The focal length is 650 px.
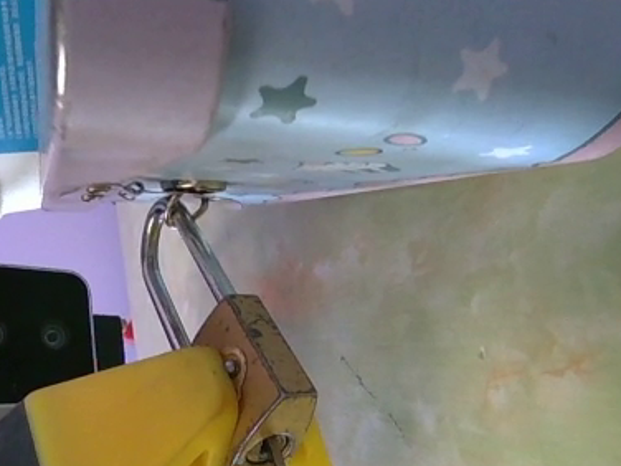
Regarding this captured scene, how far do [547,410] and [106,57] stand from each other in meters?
0.10

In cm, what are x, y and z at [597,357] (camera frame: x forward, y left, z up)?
(11.1, -5.0, -2.2)

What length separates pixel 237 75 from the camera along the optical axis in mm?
67

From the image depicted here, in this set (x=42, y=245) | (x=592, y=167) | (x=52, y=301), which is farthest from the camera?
(x=42, y=245)

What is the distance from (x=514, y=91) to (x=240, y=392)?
64 mm

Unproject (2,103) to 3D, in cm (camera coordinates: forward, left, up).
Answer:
(29.2, 13.9, 5.8)

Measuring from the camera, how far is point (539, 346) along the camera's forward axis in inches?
4.88

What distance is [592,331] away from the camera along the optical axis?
11.2 cm

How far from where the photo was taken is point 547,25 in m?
0.07

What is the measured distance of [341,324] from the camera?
206 millimetres

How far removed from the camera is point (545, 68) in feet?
0.25

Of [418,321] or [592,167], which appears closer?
[592,167]

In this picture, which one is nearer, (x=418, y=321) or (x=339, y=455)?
(x=418, y=321)

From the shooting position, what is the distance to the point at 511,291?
0.429 feet

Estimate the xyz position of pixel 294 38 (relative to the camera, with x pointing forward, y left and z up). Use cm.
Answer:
(6.7, 0.2, 2.0)

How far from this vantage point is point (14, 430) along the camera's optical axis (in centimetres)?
11.8

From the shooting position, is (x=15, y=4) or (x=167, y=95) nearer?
(x=167, y=95)

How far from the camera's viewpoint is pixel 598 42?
0.08 m

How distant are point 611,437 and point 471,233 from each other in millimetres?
51

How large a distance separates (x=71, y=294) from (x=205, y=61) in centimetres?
15.0

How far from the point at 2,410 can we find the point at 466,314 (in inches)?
4.94

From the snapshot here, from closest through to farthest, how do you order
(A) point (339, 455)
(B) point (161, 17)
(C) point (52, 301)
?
(B) point (161, 17) → (C) point (52, 301) → (A) point (339, 455)

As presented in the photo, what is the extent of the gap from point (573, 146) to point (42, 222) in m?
0.77
